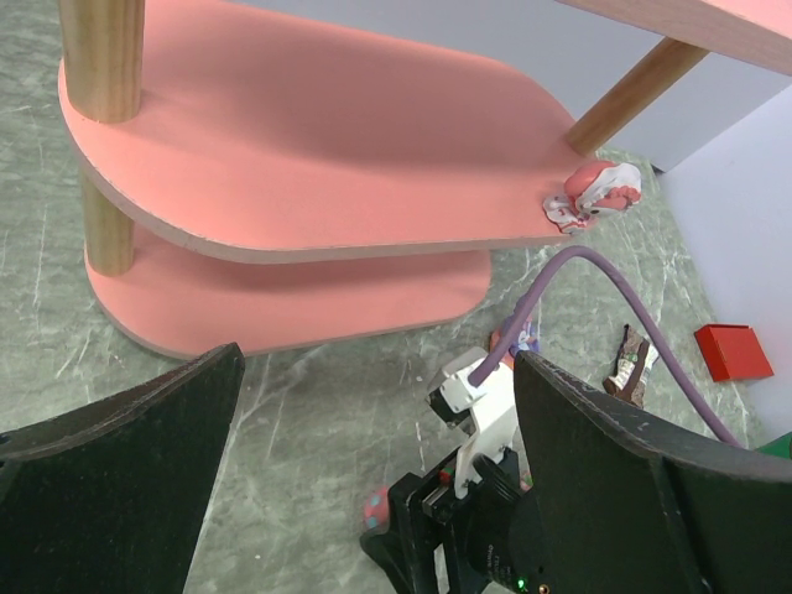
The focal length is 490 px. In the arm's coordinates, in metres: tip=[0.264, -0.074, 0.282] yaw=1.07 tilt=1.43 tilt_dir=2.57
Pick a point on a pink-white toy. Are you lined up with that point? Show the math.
Pink-white toy: at (603, 188)
Going straight down, the gripper lands at: (220, 486)
Offset right in the image: about 0.169 m
Offset up in the image: about 0.163 m
Image right, in the arm's axes = (cos(yaw), sin(yaw)) = (cos(1.07), sin(1.07)) = (0.480, 0.877)
Image up, in the arm's axes = (-sin(yaw), cos(yaw)) = (-0.877, 0.480)
Move = offset right * image right + offset up * image up = 0.169 * (0.480, 0.877) + 0.163 * (-0.877, 0.480) = (-0.062, 0.226) m
Target = tip + move = (0.264, -0.074) + (-0.062, 0.226) = (0.202, 0.152) m
Distance to move = sqrt((-0.062)^2 + 0.226^2) = 0.234 m
Lined up (within 0.02 m)? 0.234 >= 0.02, so no
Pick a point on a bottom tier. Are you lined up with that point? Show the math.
Bottom tier: at (182, 302)
Going straight down, the gripper lands at: (220, 486)
Offset right in the image: about -0.057 m
Offset up in the image: about 0.127 m
Image right, in the arm's axes = (cos(yaw), sin(yaw)) = (cos(1.07), sin(1.07)) = (0.480, 0.877)
Image up, in the arm's axes = (-sin(yaw), cos(yaw)) = (-0.877, 0.480)
Move = offset right * image right + offset up * image up = -0.057 * (0.480, 0.877) + 0.127 * (-0.877, 0.480) = (-0.139, 0.011) m
Target = tip + move = (0.264, -0.074) + (-0.139, 0.011) = (0.125, -0.063) m
Distance to move = sqrt((-0.139)^2 + 0.011^2) = 0.139 m
Lined up (within 0.02 m)? 0.139 >= 0.02, so no
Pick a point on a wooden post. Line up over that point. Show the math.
Wooden post: at (672, 56)
Going straight down, the gripper lands at: (220, 486)
Offset right in the image: about 0.210 m
Offset up in the image: about 0.263 m
Image right, in the arm's axes = (cos(yaw), sin(yaw)) = (cos(1.07), sin(1.07)) = (0.480, 0.877)
Image up, in the arm's axes = (-sin(yaw), cos(yaw)) = (-0.877, 0.480)
Move = offset right * image right + offset up * image up = 0.210 * (0.480, 0.877) + 0.263 * (-0.877, 0.480) = (-0.130, 0.310) m
Target = tip + move = (0.264, -0.074) + (-0.130, 0.310) = (0.134, 0.236) m
Distance to move = sqrt((-0.130)^2 + 0.310^2) = 0.336 m
Already lined up (within 0.02 m)? 0.336 >= 0.02, so no
